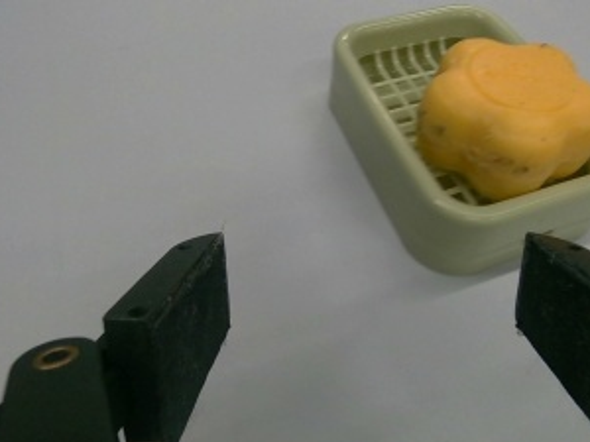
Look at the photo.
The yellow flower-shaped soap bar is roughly 6.0 cm across.
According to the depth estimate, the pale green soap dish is 14.4 cm from the camera.
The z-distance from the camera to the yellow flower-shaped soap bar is 13.7 cm.
